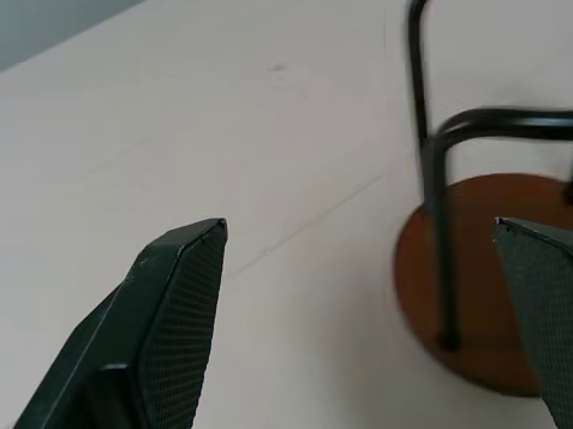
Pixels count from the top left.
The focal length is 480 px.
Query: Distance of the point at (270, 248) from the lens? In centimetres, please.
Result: 24.3 cm
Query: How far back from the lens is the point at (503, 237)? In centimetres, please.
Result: 10.2 cm
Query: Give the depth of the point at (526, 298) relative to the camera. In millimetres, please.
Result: 89 mm
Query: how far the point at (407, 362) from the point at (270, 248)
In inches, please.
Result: 3.5 in
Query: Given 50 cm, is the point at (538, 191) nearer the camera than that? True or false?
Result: True
